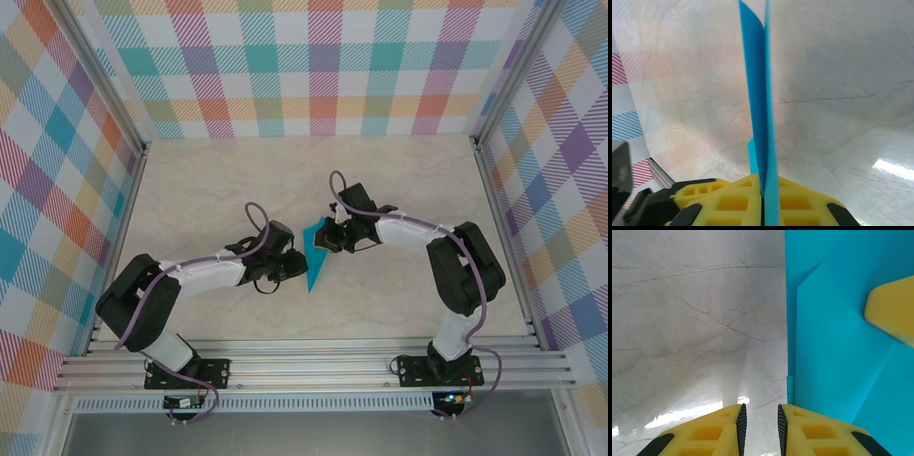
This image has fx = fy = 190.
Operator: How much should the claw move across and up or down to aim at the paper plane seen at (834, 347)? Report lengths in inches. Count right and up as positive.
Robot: +1.4, +1.2
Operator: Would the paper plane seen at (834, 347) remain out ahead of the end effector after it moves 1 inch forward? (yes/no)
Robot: no
